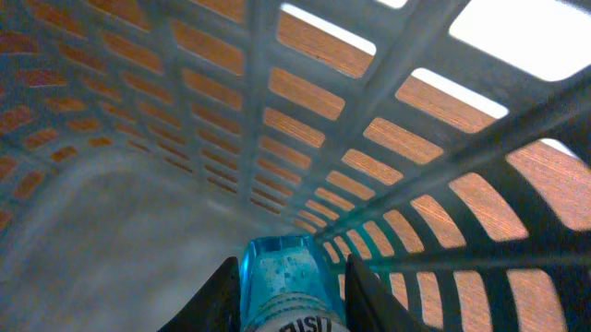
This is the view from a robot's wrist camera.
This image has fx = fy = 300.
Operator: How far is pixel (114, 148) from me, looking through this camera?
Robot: 8.9 inches
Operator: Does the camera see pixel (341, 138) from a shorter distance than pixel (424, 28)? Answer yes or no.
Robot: no
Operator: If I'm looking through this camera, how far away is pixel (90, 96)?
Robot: 6.7 inches
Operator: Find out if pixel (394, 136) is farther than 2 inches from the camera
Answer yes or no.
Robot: yes
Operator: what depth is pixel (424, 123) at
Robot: 3.3 inches
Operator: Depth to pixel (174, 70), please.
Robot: 4.6 inches
